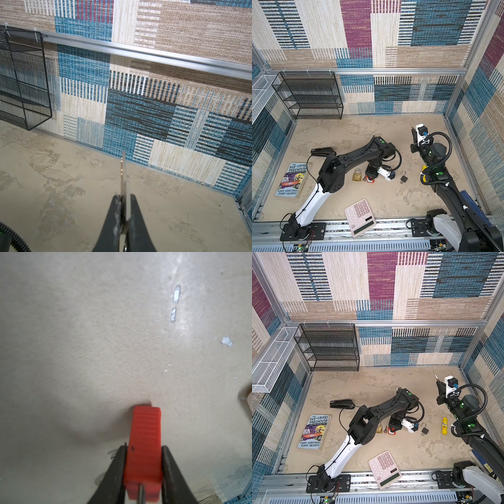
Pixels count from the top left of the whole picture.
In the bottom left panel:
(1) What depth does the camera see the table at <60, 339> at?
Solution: 7.5 cm
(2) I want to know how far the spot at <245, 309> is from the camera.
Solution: 7.9 cm
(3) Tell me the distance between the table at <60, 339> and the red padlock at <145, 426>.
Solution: 6.9 cm
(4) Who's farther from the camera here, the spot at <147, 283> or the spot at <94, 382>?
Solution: the spot at <94, 382>
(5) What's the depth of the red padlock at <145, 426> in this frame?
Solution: 9.5 cm
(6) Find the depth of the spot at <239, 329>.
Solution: 8.7 cm
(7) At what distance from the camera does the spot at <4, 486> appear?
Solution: 13.8 cm
